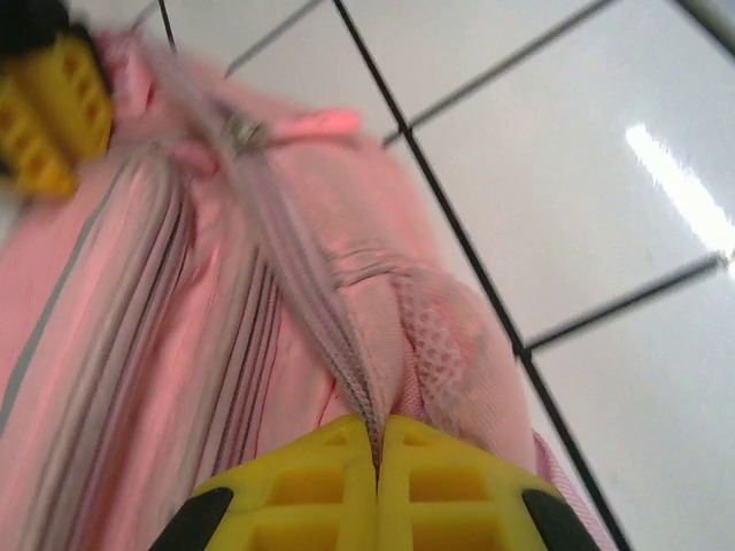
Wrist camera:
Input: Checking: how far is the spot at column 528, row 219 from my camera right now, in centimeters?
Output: Close to 15.5 cm.
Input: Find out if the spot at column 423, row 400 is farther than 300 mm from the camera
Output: No
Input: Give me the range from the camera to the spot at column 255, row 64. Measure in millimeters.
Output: The depth is 237 mm.
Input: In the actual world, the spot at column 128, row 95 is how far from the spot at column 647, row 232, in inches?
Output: 9.3 in or so.
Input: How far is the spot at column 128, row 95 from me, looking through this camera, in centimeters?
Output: 22.5 cm or so.
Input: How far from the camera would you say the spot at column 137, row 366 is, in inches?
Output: I'd estimate 6.0 in.
